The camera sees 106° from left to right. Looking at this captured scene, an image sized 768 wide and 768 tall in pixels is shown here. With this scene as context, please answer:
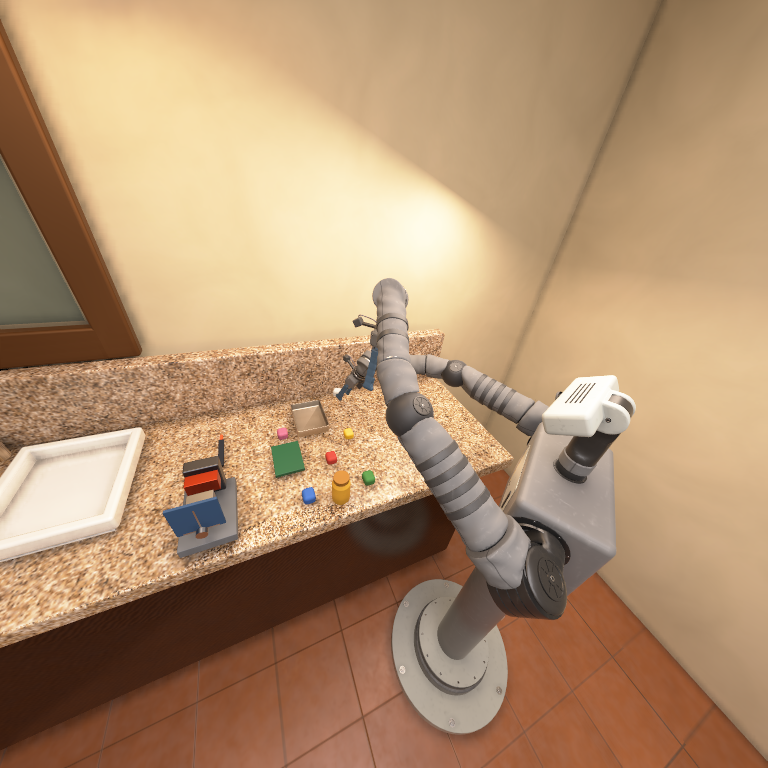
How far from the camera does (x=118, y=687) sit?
108.4 cm

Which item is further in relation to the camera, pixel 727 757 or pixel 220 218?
pixel 727 757

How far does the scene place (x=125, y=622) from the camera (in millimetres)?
880

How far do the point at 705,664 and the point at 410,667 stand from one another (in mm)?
1367

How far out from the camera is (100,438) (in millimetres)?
995

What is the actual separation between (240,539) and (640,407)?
5.881ft

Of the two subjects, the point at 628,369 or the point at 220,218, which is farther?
the point at 628,369

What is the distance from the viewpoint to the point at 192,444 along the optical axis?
1083 mm

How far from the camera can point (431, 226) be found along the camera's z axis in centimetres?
126.8

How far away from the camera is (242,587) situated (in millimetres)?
1038

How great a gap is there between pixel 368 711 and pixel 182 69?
227.5 cm

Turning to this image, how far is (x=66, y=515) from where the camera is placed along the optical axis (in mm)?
821

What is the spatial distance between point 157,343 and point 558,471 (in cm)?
137.7

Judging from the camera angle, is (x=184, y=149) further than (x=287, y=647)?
No

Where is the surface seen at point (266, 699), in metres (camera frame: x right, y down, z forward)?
(-0.485, 1.303, 1.186)

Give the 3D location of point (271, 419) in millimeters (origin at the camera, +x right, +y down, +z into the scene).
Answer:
(-483, 153, 1234)

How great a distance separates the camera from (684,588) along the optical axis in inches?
53.25

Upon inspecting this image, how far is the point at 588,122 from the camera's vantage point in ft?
4.229

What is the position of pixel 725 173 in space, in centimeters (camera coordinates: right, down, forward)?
(124.9, -77.0, 105.0)

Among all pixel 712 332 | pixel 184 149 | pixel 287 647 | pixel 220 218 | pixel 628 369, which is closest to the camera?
pixel 184 149

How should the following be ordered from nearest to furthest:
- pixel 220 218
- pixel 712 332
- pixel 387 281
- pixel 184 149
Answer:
pixel 387 281
pixel 184 149
pixel 220 218
pixel 712 332

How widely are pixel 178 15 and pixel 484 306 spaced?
152.0cm

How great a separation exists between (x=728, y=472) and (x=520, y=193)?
1.475 metres
